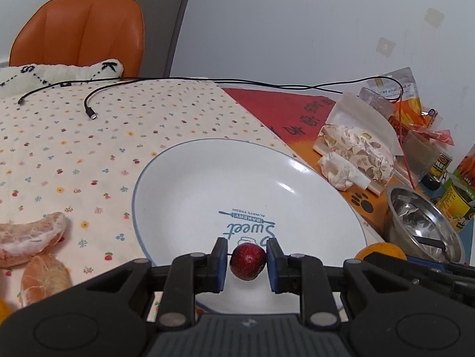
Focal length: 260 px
Judging by the image, how wide do you think the red fruit at (247, 260) is, in cm? Number only. -> 2
Which is nearer in depth, the white plate or the red fruit at (247, 260)? -> red fruit
